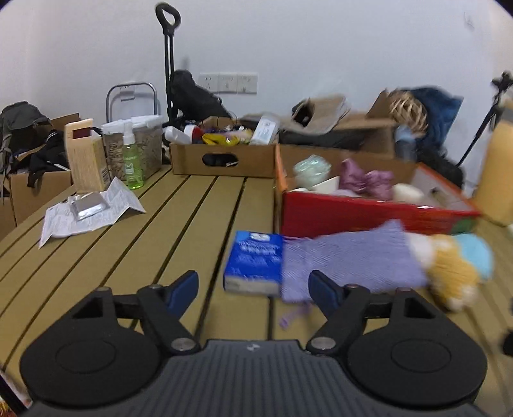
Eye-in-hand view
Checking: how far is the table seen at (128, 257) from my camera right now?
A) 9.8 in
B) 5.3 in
A) 9.8 in

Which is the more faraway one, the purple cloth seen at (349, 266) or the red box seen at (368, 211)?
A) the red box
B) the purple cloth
A) the red box

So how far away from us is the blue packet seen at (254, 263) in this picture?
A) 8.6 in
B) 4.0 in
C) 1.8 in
A) 8.6 in

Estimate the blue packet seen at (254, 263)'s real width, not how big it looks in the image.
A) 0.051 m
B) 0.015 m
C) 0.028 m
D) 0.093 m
A) 0.051 m

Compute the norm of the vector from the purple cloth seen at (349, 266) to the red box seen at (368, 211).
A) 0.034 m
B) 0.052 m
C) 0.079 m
C) 0.079 m

